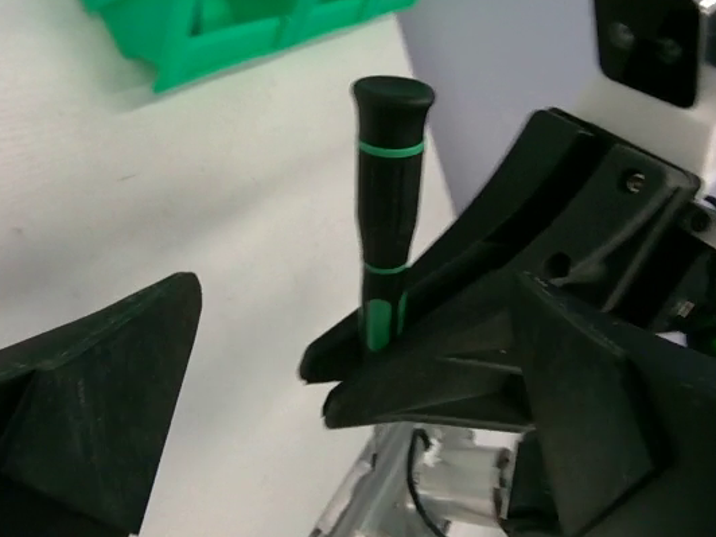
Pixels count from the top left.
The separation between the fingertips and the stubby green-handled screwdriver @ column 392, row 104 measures 5.7 cm.
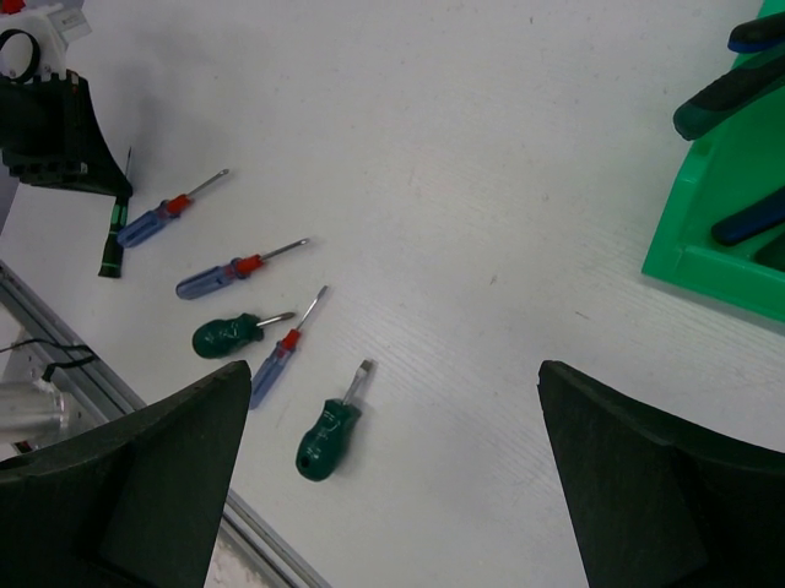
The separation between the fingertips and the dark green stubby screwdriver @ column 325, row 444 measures 22.3 cm.
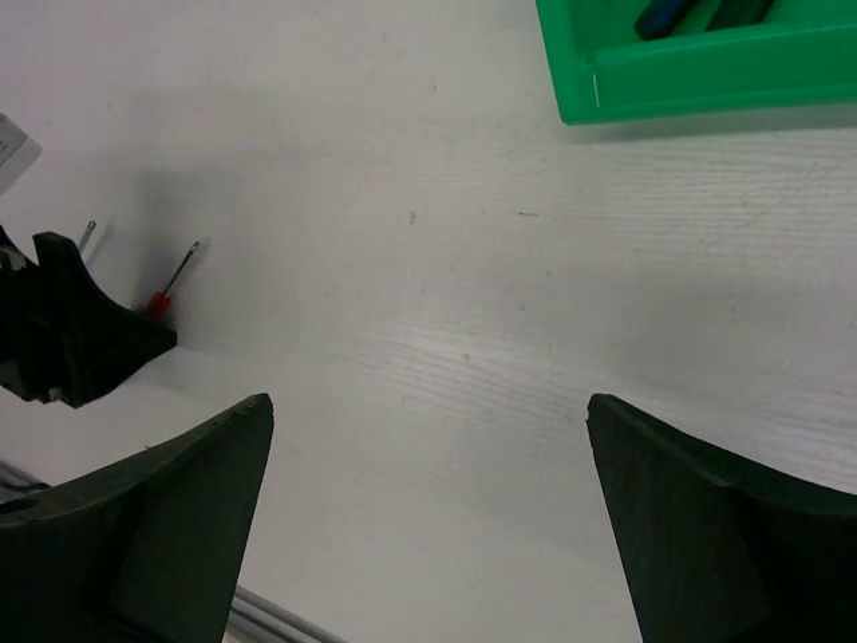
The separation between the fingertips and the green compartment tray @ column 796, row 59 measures 15.8 cm.
